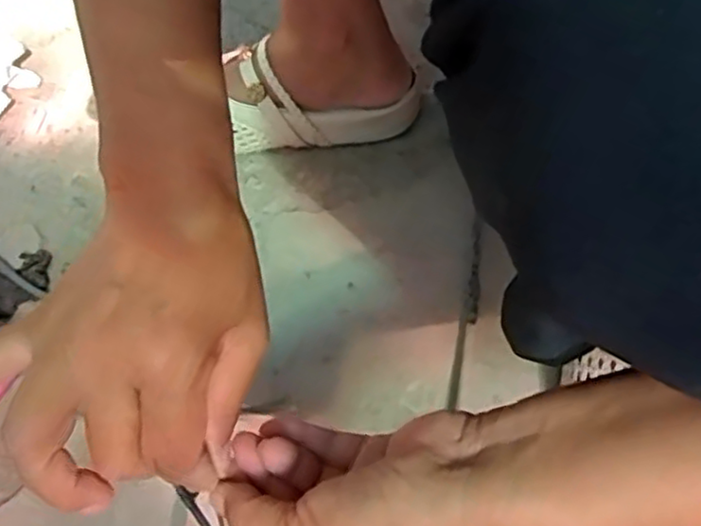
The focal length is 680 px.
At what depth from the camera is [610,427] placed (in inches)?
9.39

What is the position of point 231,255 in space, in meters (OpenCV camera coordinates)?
(-0.047, -0.003, 0.270)

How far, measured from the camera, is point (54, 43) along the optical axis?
2.233 ft

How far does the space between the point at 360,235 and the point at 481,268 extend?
97 mm

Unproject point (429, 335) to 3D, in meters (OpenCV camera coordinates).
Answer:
(0.056, 0.052, 0.491)

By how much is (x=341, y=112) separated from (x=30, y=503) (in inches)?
14.22

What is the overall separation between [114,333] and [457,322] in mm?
301

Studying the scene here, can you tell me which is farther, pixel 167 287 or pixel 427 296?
pixel 427 296

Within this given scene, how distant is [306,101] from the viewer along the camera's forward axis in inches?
21.22

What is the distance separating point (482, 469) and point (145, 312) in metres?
0.131

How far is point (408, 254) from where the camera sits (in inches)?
20.69

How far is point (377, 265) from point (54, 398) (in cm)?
31.2

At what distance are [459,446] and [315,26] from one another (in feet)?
1.130

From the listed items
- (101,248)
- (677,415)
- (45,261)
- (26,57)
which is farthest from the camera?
(26,57)

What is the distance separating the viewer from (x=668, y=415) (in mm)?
233

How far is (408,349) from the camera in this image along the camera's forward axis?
0.483 metres

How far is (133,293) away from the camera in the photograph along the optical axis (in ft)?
0.812

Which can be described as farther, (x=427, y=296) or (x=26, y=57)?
(x=26, y=57)

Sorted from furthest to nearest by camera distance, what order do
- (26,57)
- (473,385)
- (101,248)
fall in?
(26,57) → (473,385) → (101,248)

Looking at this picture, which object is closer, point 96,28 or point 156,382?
point 156,382

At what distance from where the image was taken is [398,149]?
59.2 centimetres

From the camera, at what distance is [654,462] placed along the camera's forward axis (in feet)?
0.735

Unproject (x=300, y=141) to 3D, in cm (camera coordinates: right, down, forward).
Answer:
(-4.3, -10.3, 57.6)
